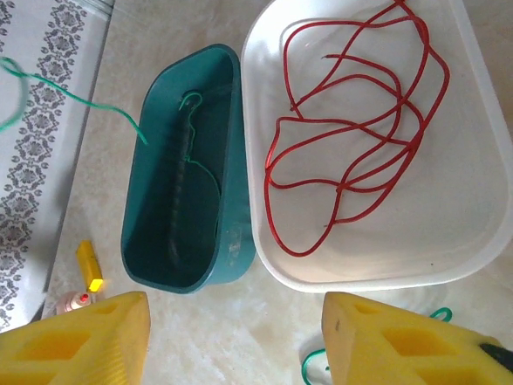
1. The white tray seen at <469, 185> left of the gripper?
no
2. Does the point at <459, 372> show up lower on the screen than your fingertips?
yes
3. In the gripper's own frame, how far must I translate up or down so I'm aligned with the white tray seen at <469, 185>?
26 millimeters down
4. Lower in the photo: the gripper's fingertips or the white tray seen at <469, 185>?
the gripper's fingertips
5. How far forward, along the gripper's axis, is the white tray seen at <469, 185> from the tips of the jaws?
126 millimeters
